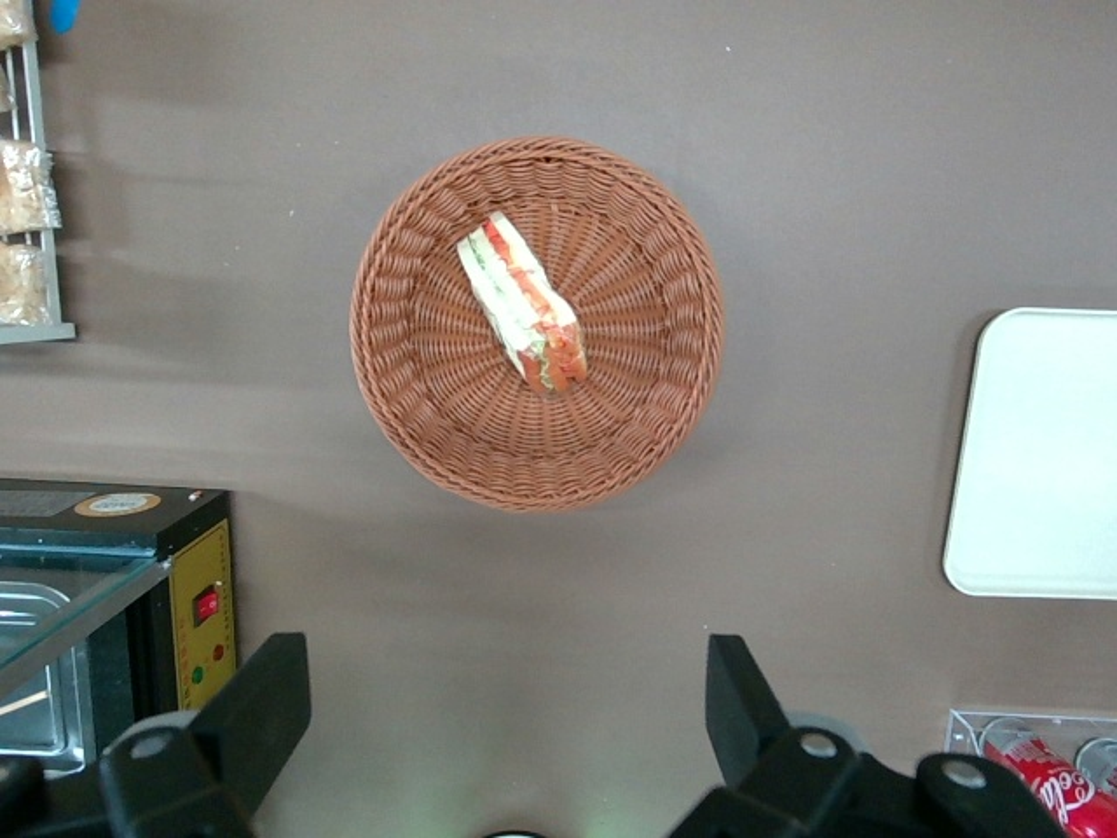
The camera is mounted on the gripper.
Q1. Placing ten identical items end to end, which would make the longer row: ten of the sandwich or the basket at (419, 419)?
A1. the basket

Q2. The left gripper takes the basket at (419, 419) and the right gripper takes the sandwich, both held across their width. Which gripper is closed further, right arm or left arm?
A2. right arm

